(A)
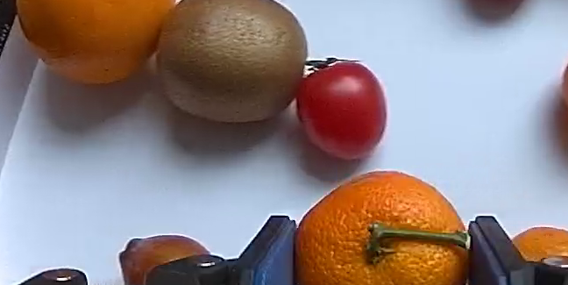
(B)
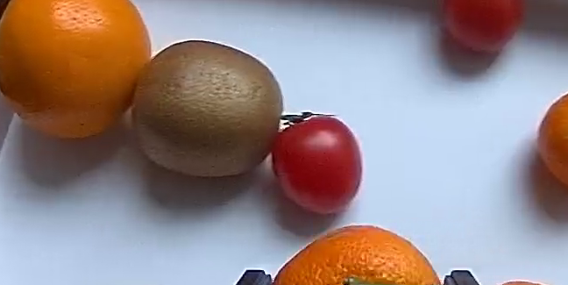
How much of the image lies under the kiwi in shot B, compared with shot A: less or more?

less

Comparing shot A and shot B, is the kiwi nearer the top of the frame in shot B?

no

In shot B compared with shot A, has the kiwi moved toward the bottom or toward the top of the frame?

toward the bottom

